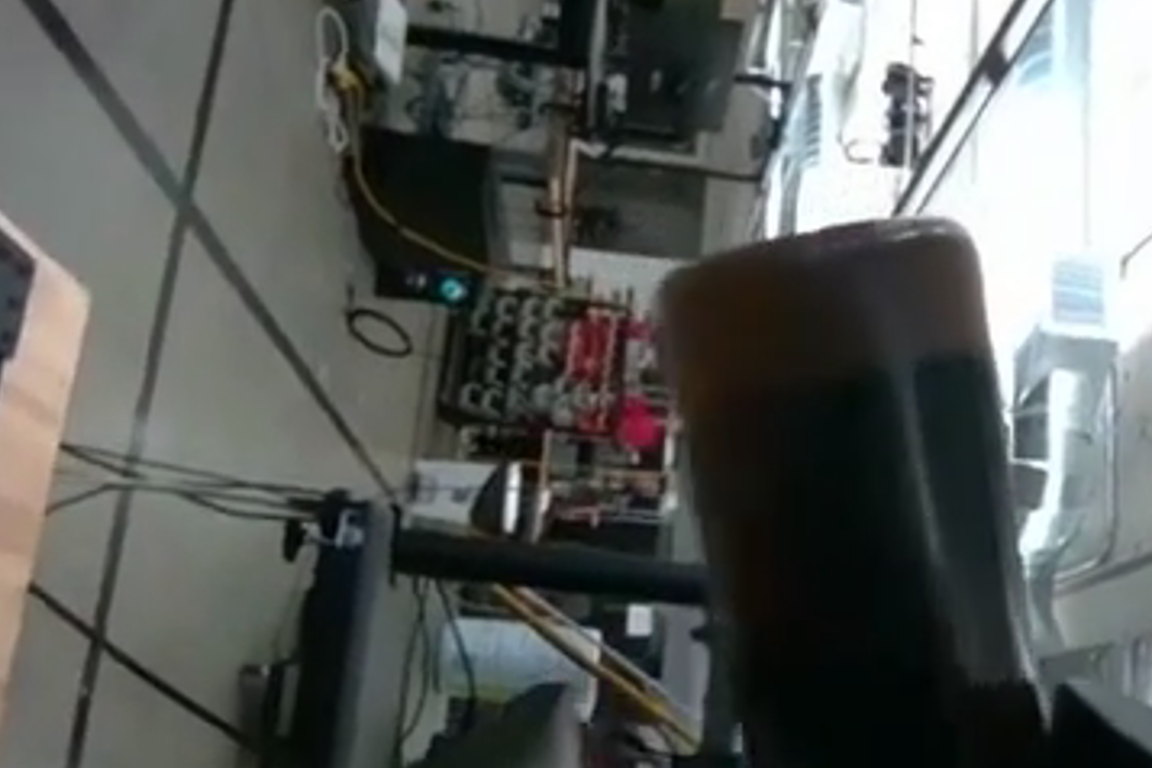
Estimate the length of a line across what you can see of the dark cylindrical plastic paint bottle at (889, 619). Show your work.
True span ≈ 2.7 cm
Endpoints: (731, 643), (1019, 600)
Span in the image = √((1019 − 731)² + (643 − 600)²) = 291 px
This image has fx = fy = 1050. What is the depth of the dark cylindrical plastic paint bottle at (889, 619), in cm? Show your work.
Distance from the camera = focal length × true span ÷ span in the image = 1050 × 2.7 ÷ 291 = 9.7 cm
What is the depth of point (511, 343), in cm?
536.8
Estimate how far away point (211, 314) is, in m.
3.086
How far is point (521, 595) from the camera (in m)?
1.205
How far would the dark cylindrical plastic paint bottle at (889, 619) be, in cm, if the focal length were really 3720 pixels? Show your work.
Distance from the camera = focal length × true span ÷ span in the image = 3720 × 2.7 ÷ 291 = 34.5 cm
